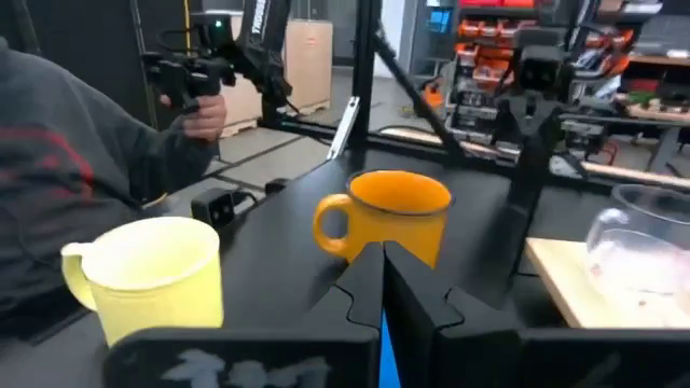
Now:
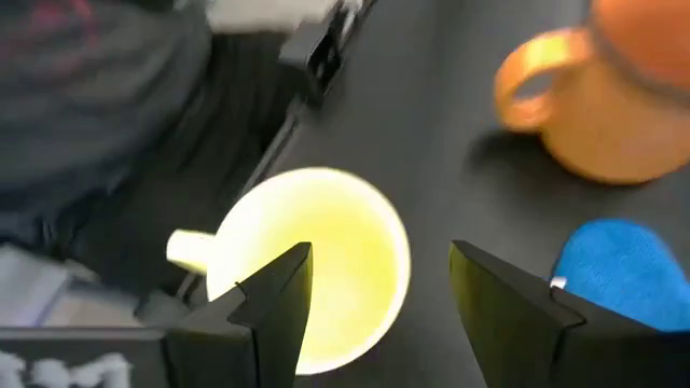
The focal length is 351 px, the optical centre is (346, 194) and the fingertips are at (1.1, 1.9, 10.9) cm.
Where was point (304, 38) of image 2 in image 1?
[209, 194]
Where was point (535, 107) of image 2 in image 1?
[340, 243]
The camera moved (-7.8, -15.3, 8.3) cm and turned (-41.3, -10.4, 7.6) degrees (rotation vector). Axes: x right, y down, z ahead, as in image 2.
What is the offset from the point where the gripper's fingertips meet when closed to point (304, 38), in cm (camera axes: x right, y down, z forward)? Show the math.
Same point in image 1: (209, 194)
Lens distortion: small
Without the rotation = (209, 194) rotated by (41.3, 10.4, -7.6) degrees = (234, -82)
Parallax in y = -82 - 38 = -120 px
Pixels from centre = -82 - 194 = -276 px
Depth = (focal length * move down - pixels from centre * move ahead) / parallax = (351 * (-15.3) - (-276) * 8.3) / (-120) = (-5370.3 - (-2290.8)) / (-120) = -3079.5 / (-120) = 25.7 cm
Right of the camera = (x - centre x) * depth / focal length = (304 - 346) * 25.7 / 351 = -3.1 cm
Down from the camera = (y - centre y) * depth / focal length = (38 - 194) * 25.7 / 351 = -11.4 cm
Offset = (right, down, depth) - fingertips = (-3.1, -11.4, 25.7) - (1.1, 1.9, 10.9) = (-4.2, -13.3, 14.8) cm
If I closed now, would that point be between the fingertips? no
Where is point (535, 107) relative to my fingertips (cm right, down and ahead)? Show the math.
Same point in image 1: (340, 243)
Lens distortion: small
Without the rotation = (340, 243) rotated by (41.3, 10.4, -7.6) degrees = (400, -43)
Parallax in y = -43 - 107 = -150 px
Pixels from centre = -43 - 194 = -237 px
Depth = (focal length * move down - pixels from centre * move ahead) / parallax = (351 * (-15.3) - (-237) * 8.3) / (-150) = (-5370.3 - (-1967.1)) / (-150) = -3403.2 / (-150) = 22.7 cm
Right of the camera = (x - centre x) * depth / focal length = (535 - 346) * 22.7 / 351 = 12.2 cm
Down from the camera = (y - centre y) * depth / focal length = (107 - 194) * 22.7 / 351 = -5.6 cm
Offset = (right, down, depth) - fingertips = (12.2, -5.6, 22.7) - (1.1, 1.9, 10.9) = (11.1, -7.5, 11.8) cm
If I closed now, would that point be between the fingertips? no
